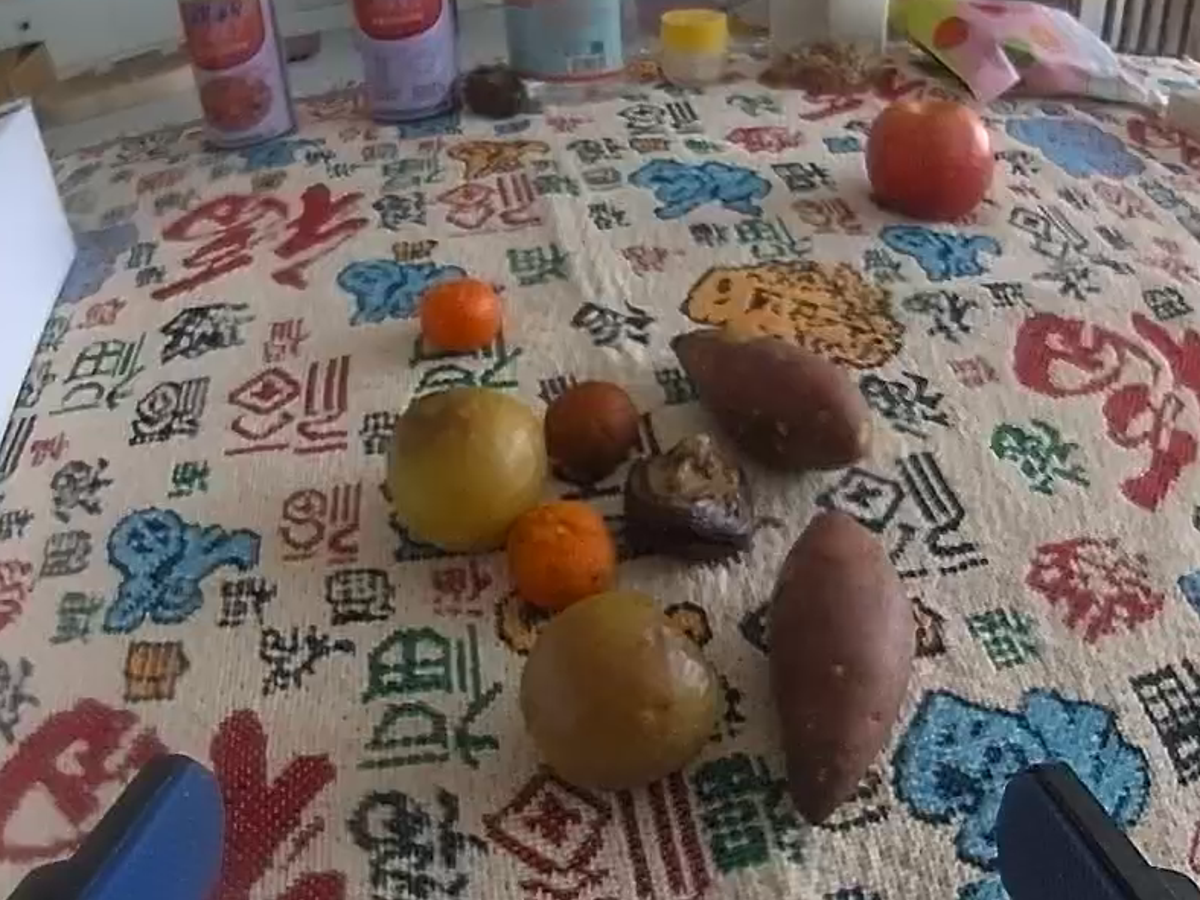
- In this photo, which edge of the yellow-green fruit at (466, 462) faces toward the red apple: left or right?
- Right
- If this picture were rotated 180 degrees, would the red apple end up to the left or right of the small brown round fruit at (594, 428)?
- Left
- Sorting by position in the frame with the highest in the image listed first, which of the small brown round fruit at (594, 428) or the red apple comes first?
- The red apple
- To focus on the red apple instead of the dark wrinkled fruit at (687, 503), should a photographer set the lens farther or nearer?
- Farther
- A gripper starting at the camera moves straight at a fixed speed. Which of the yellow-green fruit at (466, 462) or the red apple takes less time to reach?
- The yellow-green fruit
